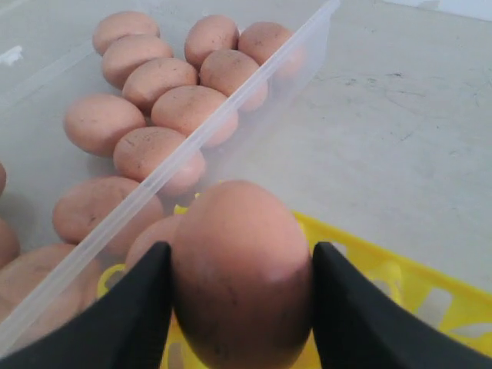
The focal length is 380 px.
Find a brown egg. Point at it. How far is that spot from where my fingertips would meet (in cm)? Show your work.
Where the fingertips would meet: at (243, 268), depth ≈ 12.0 cm
Brown egg: at (98, 119), depth ≈ 24.4 cm
Ahead = object depth − fingertip depth = 24.4 − 12.0 = 12.4 cm
Right of the fingertips ≈ -9.3 cm
Down from the fingertips ≈ -6.3 cm
Total distance = √(ahead² + right² + down²) = √(12.4² + (-9.3)² + (-6.3)²) = 16.7 cm
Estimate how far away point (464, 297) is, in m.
0.16
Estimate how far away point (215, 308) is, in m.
0.10
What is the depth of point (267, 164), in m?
0.26
